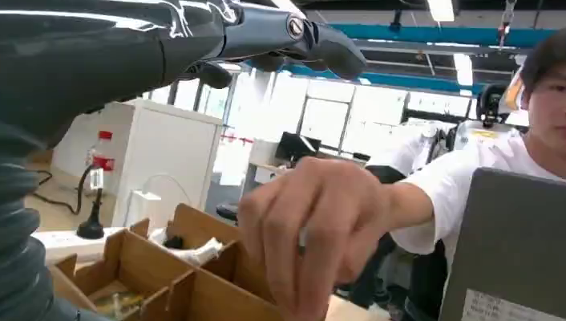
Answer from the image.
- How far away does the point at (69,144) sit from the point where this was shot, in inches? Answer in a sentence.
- From the viewpoint of this photo, the point at (69,144) is 36.2 inches away.
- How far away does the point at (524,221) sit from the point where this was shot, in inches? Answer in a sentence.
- From the viewpoint of this photo, the point at (524,221) is 9.5 inches away.
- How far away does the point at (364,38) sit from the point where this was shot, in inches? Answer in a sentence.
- From the viewpoint of this photo, the point at (364,38) is 162.2 inches away.
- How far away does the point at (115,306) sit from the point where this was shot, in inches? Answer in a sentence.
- From the viewpoint of this photo, the point at (115,306) is 12.0 inches away.
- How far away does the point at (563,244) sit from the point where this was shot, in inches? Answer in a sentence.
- From the viewpoint of this photo, the point at (563,244) is 9.1 inches away.
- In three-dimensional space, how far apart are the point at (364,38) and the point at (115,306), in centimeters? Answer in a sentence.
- Measured in 3D, the distance from the point at (364,38) to the point at (115,306) is 429.0 centimeters.
